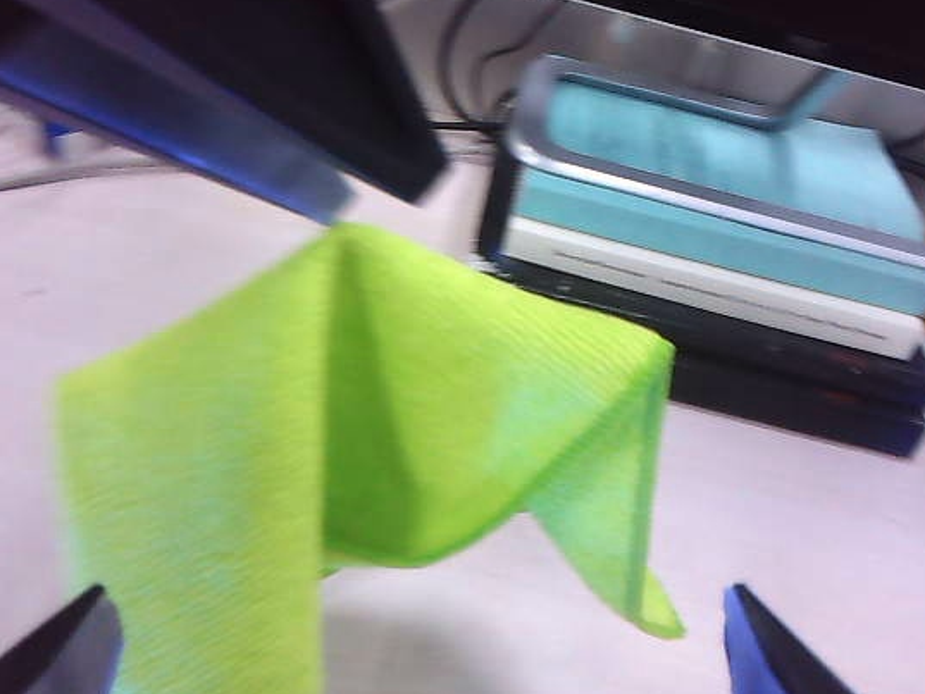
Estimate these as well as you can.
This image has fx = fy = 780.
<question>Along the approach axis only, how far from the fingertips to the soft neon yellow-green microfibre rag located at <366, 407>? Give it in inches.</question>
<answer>Around 3.3 inches</answer>
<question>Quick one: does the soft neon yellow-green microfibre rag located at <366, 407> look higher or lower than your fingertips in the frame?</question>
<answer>Higher</answer>
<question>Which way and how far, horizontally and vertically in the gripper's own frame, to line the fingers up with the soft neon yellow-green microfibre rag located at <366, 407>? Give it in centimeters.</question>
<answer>Left: 2.3 centimeters / down: 4.1 centimeters</answer>
